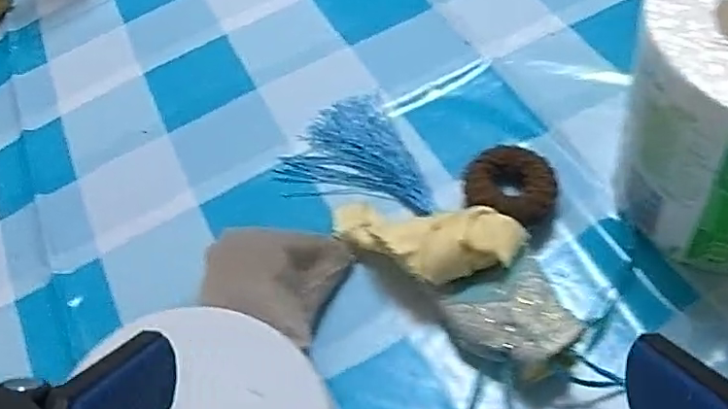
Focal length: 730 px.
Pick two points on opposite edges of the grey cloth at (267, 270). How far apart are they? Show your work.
Real size ~ 5.5 cm
Endpoints: (211, 245), (329, 299)
Apparent size = sqrt((329 - 211)**2 + (299 - 245)**2) = 130 px
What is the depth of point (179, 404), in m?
0.214
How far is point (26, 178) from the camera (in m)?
0.375
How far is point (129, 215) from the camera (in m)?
0.351
